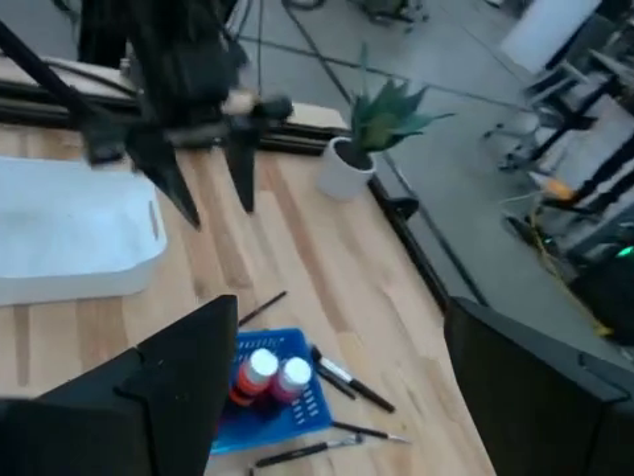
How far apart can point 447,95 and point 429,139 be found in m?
1.069

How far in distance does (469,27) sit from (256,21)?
3.275 meters

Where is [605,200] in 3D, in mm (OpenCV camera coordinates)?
(2374, -309, 3582)

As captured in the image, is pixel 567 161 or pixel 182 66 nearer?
pixel 182 66

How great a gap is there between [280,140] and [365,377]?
46.8cm

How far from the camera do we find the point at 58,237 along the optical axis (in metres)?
0.496

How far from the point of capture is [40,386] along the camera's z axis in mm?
392

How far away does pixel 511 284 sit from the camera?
2.554 meters

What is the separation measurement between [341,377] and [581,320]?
8.648 ft

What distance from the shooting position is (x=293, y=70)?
10.578 ft

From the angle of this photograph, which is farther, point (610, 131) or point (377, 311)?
point (610, 131)

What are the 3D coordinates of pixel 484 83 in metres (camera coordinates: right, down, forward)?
(1.868, -1.721, 4.850)

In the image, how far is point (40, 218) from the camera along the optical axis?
49.7cm

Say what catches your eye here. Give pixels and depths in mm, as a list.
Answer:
- white tray (53, 225): 502 mm

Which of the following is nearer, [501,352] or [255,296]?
[501,352]

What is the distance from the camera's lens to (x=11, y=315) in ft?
1.379

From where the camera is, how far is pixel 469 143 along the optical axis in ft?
12.138

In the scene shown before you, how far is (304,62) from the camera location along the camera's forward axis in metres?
3.397
